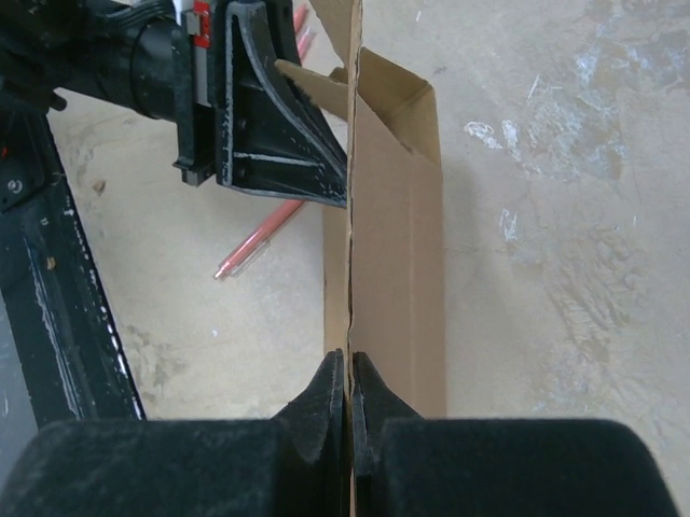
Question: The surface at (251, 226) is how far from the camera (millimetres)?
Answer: 415 millimetres.

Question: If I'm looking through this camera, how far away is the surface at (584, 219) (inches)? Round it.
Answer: 13 inches.

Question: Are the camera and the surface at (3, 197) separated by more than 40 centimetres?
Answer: Yep.

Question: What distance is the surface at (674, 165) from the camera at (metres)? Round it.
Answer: 0.32 metres.

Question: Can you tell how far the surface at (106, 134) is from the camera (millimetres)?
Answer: 481 millimetres.

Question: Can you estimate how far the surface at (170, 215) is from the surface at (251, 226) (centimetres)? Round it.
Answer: 9 centimetres.

